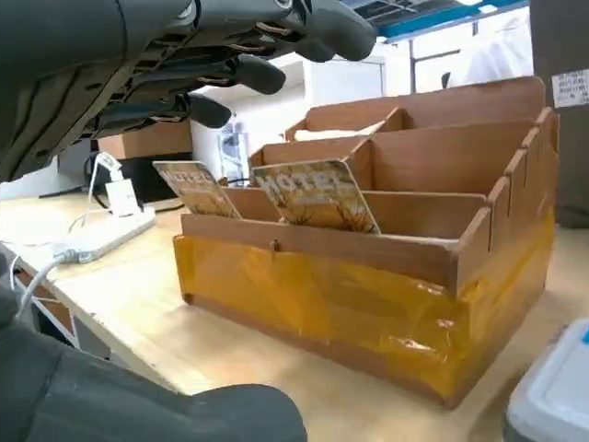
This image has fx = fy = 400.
Which is closest to the camera between the spot at pixel [406, 119] and the spot at pixel [547, 201]?
=> the spot at pixel [547, 201]
What depth would a depth sensor at the camera report for the spot at pixel [573, 39]? Roughly is fine.
=> 0.32 m
From this vantage point, how far off is the spot at pixel [448, 142]? Roughly is fine.
=> 0.24 m
What distance is the spot at pixel [236, 102] from the camera at? Roughly is fine.
=> 0.94 m
